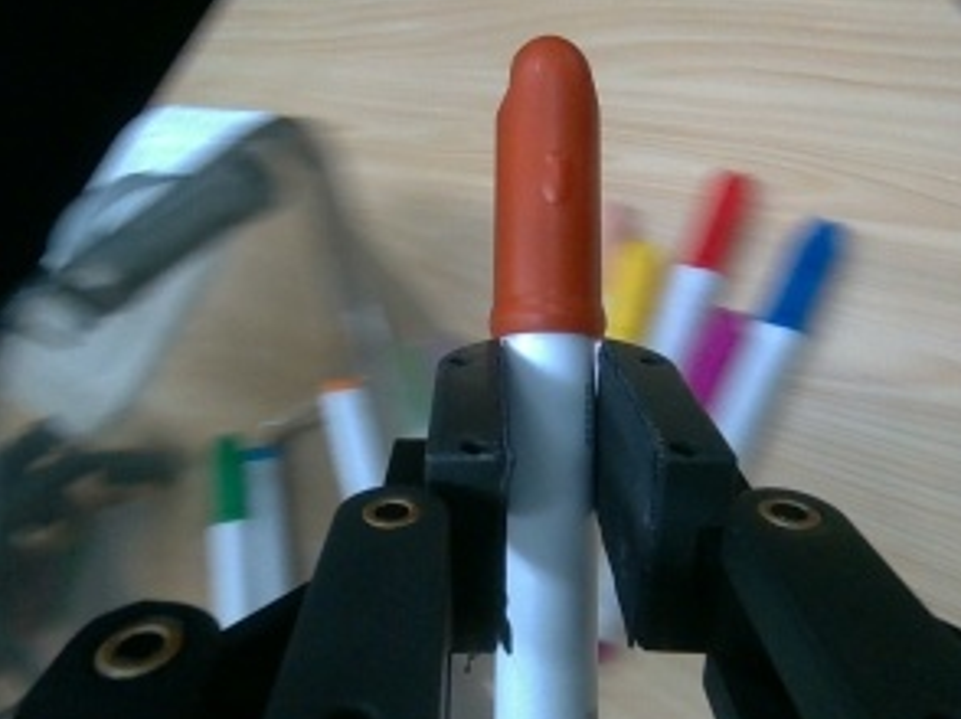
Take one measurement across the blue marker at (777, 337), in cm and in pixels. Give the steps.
True size ≈ 1.9 cm
Endpoints: (745, 324), (796, 346)
Size in the image = √((796 − 745)² + (346 − 324)²) = 56 px
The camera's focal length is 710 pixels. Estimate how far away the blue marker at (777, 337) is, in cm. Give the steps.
Depth = focal length × true size / size in the image = 710 × 1.9 / 56 = 24.1 cm
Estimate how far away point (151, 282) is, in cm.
28.6
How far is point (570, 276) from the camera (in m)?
0.104
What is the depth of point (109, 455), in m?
0.375
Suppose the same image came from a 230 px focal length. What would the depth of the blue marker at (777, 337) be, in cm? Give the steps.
Depth = focal length × true size / size in the image = 230 × 1.9 / 56 = 7.8 cm
